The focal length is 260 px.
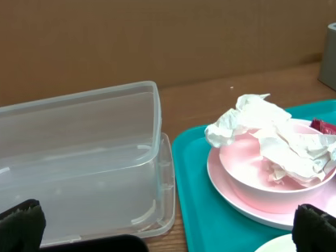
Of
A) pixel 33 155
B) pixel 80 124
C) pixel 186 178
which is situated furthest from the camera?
pixel 33 155

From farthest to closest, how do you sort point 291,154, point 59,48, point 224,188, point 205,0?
point 59,48
point 205,0
point 224,188
point 291,154

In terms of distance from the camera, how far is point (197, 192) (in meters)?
0.319

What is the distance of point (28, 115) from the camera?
0.402 meters

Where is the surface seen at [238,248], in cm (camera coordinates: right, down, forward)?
(6.7, 11.6, 24.9)

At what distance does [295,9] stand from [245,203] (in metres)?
0.457

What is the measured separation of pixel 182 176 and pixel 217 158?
0.171 feet

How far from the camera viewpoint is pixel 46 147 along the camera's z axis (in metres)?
0.437

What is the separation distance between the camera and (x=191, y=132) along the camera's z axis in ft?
1.341

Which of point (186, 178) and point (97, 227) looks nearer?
point (97, 227)

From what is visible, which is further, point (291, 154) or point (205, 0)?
point (205, 0)

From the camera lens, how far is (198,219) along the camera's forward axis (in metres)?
0.287

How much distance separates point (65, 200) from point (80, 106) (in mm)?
172

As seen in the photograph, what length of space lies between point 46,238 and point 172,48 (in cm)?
43.3

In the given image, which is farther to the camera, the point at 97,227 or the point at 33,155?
the point at 33,155

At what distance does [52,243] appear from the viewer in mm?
288

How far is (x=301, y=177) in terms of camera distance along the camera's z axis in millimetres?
240

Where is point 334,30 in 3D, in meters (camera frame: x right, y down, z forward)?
(0.289, -0.165, 0.446)

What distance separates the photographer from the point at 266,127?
286mm

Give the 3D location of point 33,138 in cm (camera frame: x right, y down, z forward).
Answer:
(-21.8, 2.0, 42.6)

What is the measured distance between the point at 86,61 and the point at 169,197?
40.5 centimetres

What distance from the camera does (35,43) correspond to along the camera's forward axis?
57.0 centimetres

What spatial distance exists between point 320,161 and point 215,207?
0.390 feet
